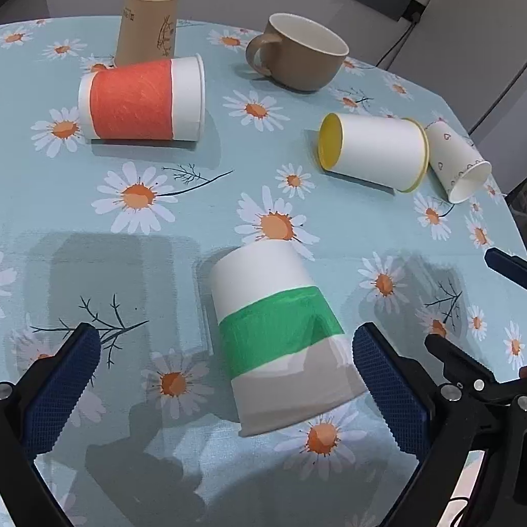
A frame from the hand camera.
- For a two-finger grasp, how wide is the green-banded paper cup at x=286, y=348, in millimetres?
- 56 millimetres
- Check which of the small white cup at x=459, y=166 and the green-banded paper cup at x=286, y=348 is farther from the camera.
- the small white cup
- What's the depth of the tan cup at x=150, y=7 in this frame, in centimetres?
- 22.6 centimetres
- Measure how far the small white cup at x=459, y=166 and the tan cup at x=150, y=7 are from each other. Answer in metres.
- 0.365 metres
